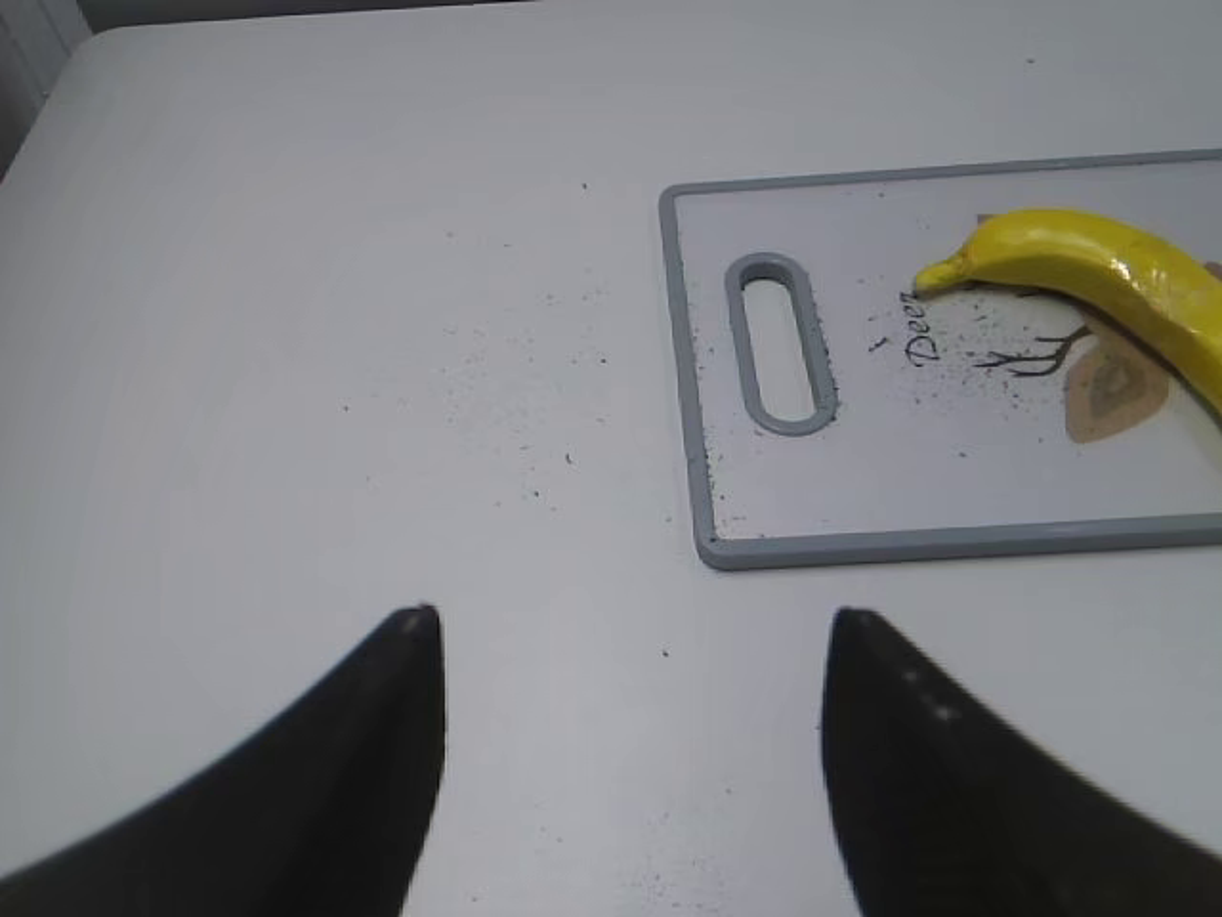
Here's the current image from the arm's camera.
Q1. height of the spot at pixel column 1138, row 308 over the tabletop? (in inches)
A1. Its height is 1.0 in.

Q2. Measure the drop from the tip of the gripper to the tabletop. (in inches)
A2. The drop is 8.6 in.

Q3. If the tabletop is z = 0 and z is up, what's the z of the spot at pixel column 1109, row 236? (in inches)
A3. It's 1.5 in up.

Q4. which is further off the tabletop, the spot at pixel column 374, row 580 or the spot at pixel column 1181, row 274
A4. It's the spot at pixel column 1181, row 274.

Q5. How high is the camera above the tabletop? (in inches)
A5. It's 13.1 in up.

